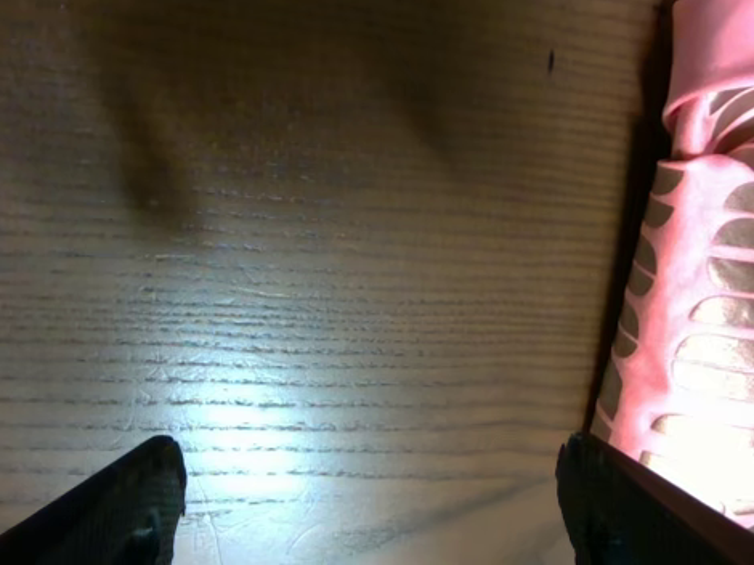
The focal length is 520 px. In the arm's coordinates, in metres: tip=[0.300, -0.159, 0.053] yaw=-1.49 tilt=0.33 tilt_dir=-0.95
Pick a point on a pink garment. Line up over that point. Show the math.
Pink garment: pixel (741, 398)
Spot straight below the gripper: (308, 330)
Gap right in the picture ≈ 0.156 m
Gap up in the picture ≈ -0.038 m
Picture right, in the arm's axes = (cos(yaw), sin(yaw)) = (cos(-1.49), sin(-1.49)) = (0.081, -0.997)
Picture up, in the arm's axes = (-sin(yaw), cos(yaw)) = (0.997, 0.081)
Move = gap right × picture right + gap up × picture up = 0.156 × (0.081, -0.997) + (-0.038) × (0.997, 0.081) = (-0.025, -0.159) m
Goal = tip + move = (0.300, -0.159) + (-0.025, -0.159) = (0.275, -0.318) m
Length of the move = √((-0.025)² + (-0.159)²) = 0.161 m
Already lined up (within 0.02 m)? 0.161 ≥ 0.02, so no
